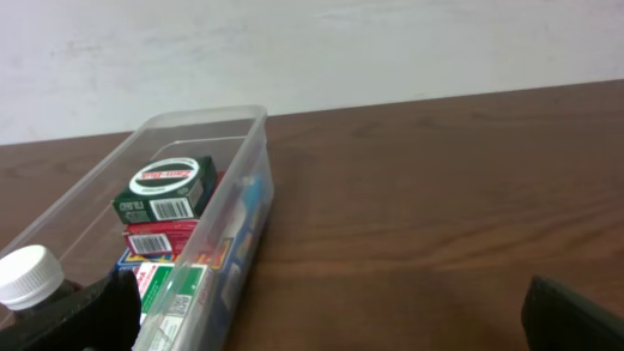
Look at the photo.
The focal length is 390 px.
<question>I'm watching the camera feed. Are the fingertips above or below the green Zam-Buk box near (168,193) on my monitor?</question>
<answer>Below.</answer>
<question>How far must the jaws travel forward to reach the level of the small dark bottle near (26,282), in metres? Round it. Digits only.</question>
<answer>0.08</answer>
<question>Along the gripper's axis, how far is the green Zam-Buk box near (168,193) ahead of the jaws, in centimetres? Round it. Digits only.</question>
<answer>18</answer>
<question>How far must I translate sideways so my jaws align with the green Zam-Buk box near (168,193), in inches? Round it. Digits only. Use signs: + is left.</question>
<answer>5</answer>
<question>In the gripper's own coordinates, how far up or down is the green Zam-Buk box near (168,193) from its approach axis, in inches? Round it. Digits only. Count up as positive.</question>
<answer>-3</answer>
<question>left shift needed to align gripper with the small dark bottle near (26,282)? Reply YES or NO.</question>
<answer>YES.</answer>
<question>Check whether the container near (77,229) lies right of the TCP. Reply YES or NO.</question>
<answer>NO.</answer>
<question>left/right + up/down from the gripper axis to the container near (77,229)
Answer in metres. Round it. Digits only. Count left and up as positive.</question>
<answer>[0.20, -0.10]</answer>
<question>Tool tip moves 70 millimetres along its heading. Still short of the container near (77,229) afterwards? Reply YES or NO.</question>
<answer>YES.</answer>
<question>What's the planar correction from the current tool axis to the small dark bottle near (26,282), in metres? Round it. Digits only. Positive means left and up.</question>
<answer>[0.16, -0.07]</answer>
